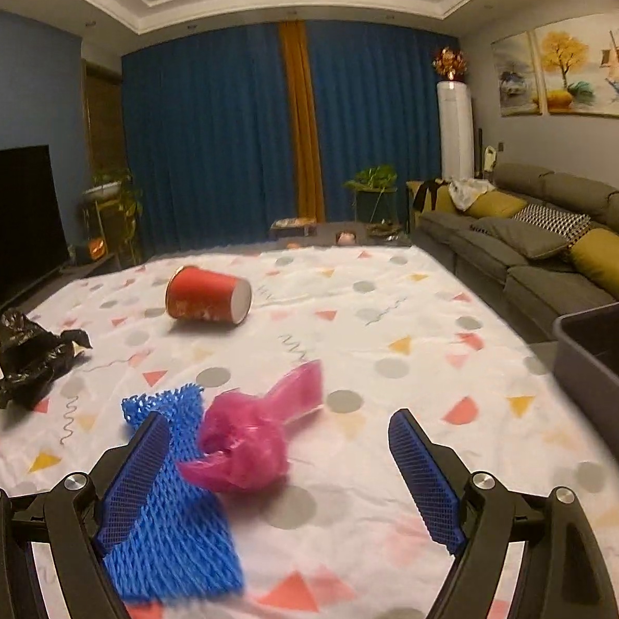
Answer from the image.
Estimate how far the pink plastic bag at 242,440 lies from the red paper cup at 196,292 in the physical scene. Use centimetres. No need to be exact. -> 22cm
Does the red paper cup fit in 2cm of space side to side? -> no
What does the red paper cup measure lengthwise in centimetres? No need to be exact. -> 10cm
camera to the red paper cup distance pls
Use centimetres. No need to be exact. -> 34cm
